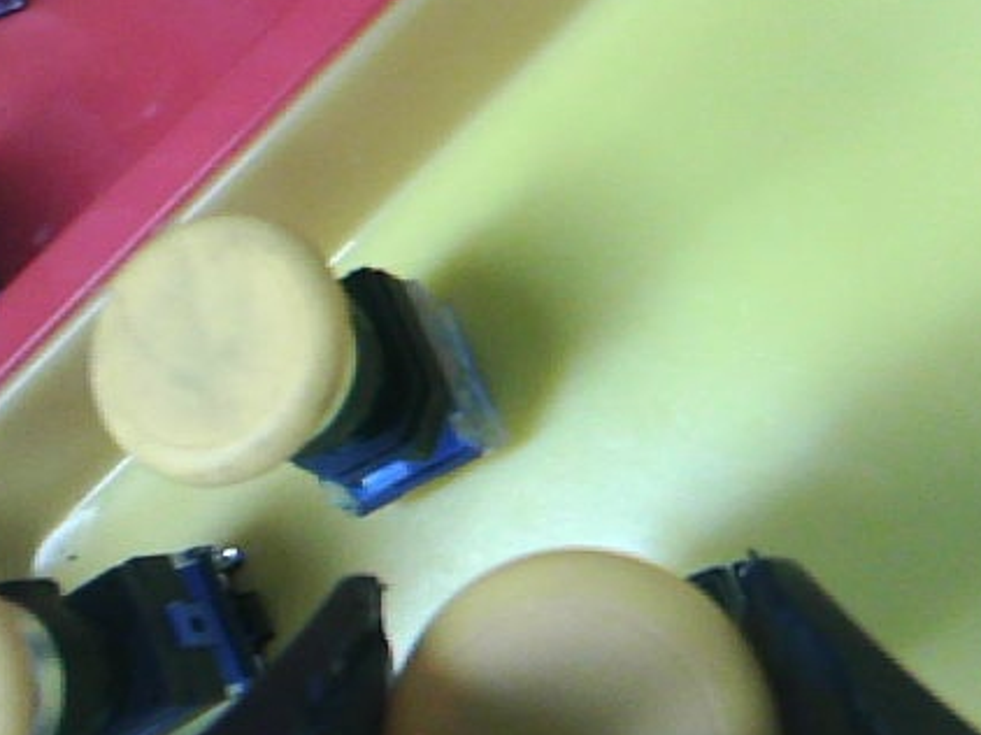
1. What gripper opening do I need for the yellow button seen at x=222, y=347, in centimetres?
3.8 centimetres
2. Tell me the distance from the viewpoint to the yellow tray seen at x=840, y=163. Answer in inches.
8.6 inches
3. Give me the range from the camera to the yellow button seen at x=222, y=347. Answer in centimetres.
15.7 centimetres
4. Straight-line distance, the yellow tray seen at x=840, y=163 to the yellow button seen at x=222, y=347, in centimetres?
12.2 centimetres
